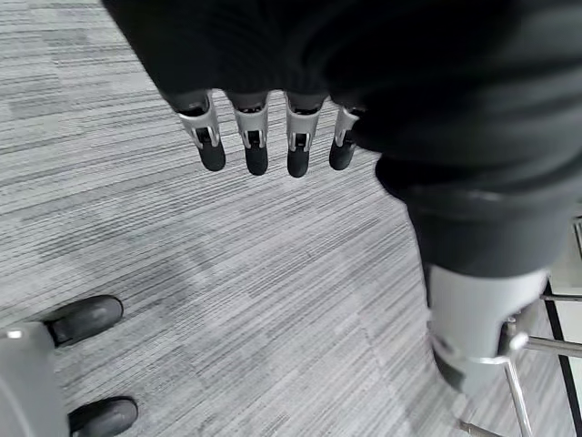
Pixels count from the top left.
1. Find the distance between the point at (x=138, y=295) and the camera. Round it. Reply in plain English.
It's roughly 57 cm from the lens.
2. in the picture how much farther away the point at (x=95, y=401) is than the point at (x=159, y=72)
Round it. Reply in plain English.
Approximately 45 cm.
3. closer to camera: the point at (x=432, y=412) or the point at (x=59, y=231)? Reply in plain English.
It looks like the point at (x=59, y=231) is nearer.
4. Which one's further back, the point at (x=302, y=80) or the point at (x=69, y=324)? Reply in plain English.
The point at (x=69, y=324) is further away.
